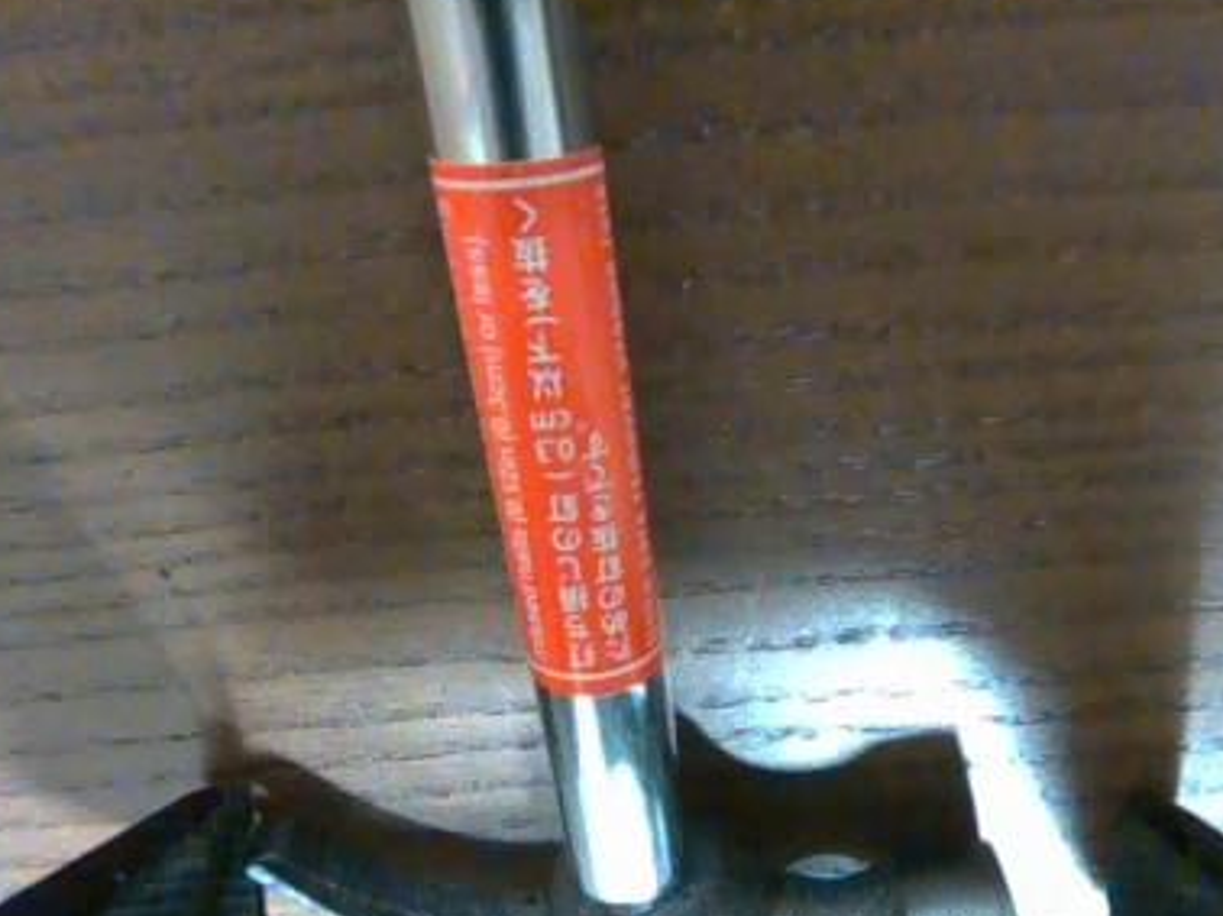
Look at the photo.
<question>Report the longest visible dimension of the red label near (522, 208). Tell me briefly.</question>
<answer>Measured along its longest side, the red label near (522, 208) is about 0.036 m.</answer>
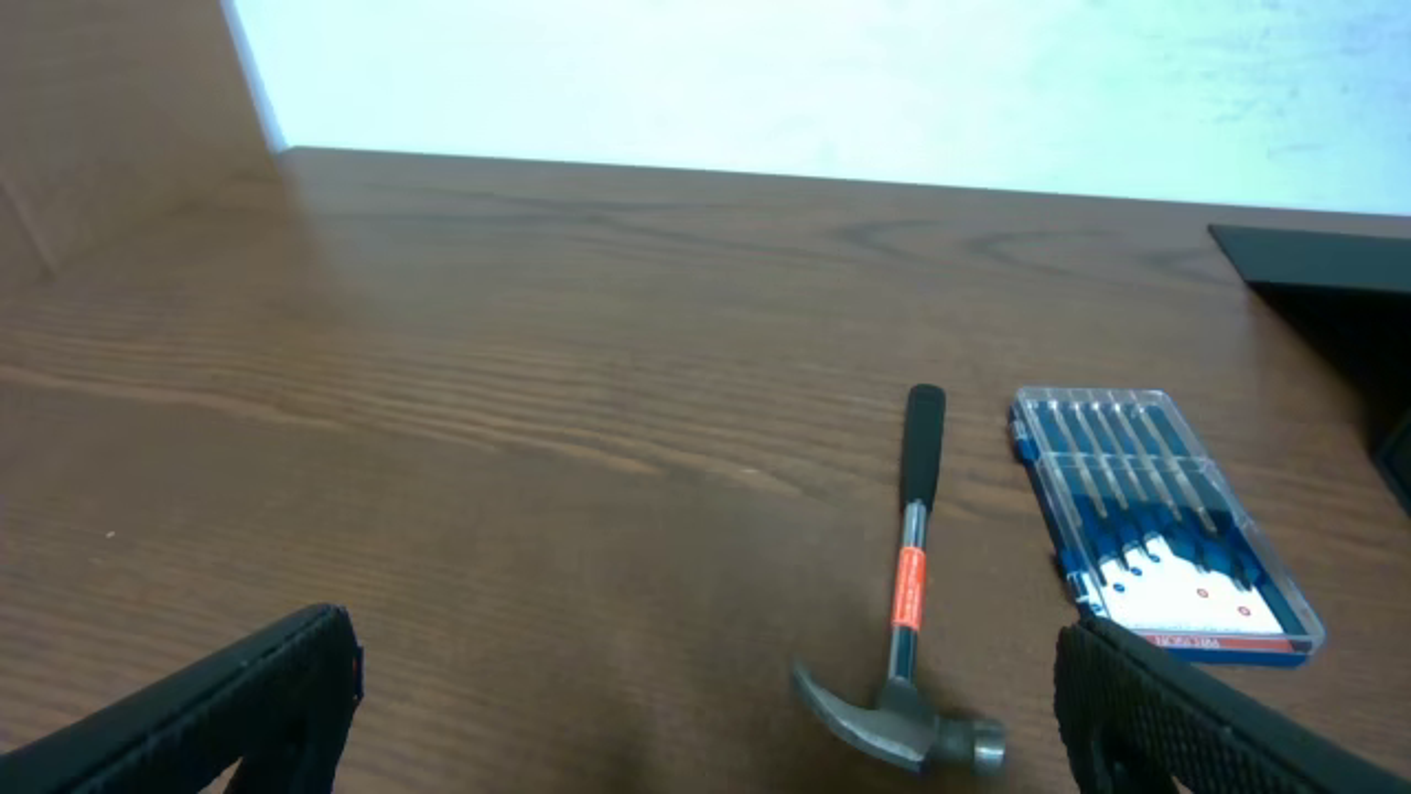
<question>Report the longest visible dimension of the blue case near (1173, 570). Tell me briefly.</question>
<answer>Measured along its longest side, the blue case near (1173, 570) is about 0.132 m.</answer>
